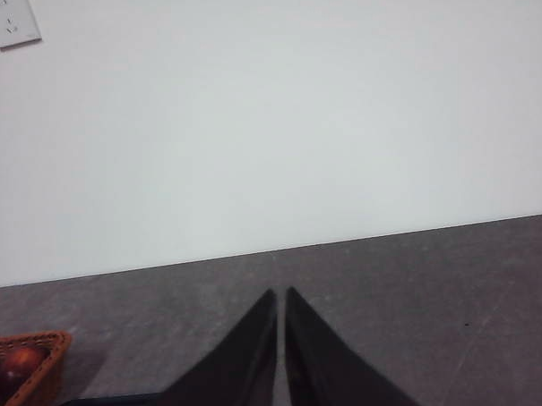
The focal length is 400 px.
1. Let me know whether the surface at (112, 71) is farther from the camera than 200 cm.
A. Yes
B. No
B. No
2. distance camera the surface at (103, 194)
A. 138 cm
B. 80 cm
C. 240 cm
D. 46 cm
B. 80 cm
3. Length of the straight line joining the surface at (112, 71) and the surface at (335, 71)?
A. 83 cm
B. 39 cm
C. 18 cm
B. 39 cm
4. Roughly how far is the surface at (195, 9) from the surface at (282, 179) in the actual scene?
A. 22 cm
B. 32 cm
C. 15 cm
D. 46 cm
B. 32 cm
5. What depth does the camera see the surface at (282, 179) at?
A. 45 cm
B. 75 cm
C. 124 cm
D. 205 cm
B. 75 cm
